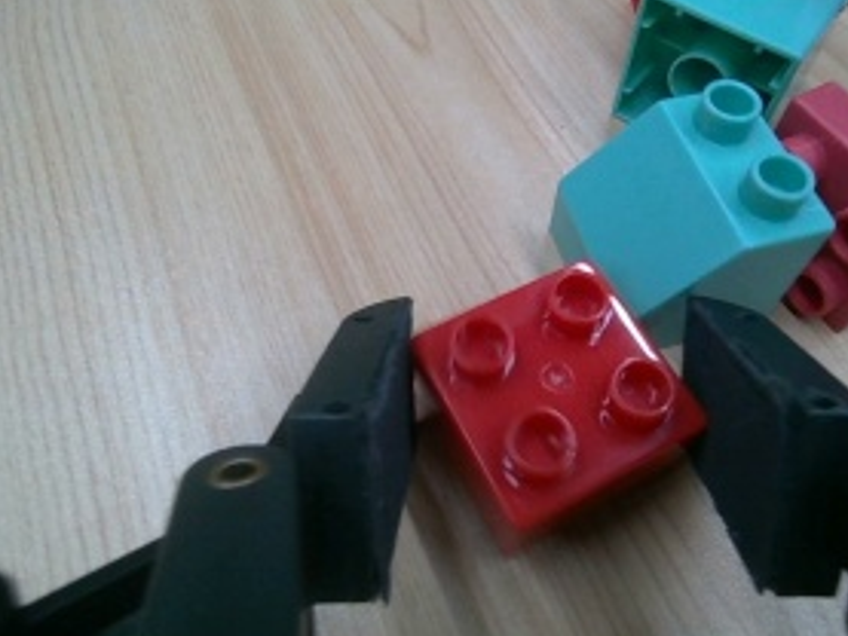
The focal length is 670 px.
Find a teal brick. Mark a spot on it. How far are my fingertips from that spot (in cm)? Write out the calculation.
Where the fingertips would meet: pixel (547, 342), depth: about 11.2 cm
Teal brick: pixel (693, 212), depth: about 10.2 cm
Forward = object depth - fingertip depth = 10.2 - 11.2 = -1.0 cm
Right of the fingertips: about 2.2 cm
Down from the fingertips: about -2.0 cm
Total distance = sqrt(forward^2 + right^2 + down^2) = sqrt((-1.0)^2 + 2.2^2 + (-2.0)^2) = 3.1 cm
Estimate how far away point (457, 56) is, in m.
0.157
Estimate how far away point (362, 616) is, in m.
0.094
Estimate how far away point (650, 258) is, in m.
0.106
